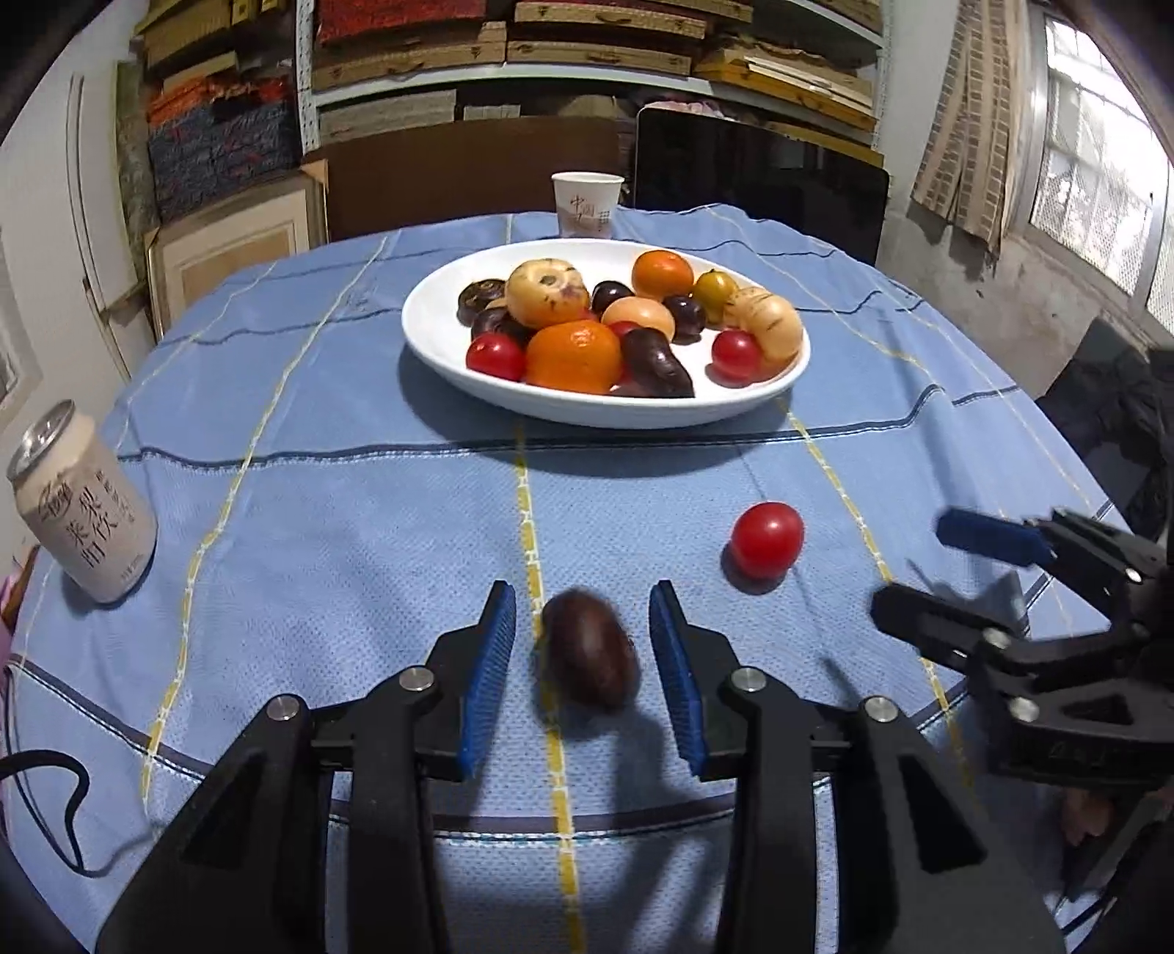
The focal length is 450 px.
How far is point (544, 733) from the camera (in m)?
0.13
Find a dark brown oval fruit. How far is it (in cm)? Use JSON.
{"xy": [591, 649], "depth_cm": 11.6}
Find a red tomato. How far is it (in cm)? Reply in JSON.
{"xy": [767, 539], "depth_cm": 15.6}
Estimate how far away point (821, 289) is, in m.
0.42
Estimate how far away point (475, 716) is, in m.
0.07
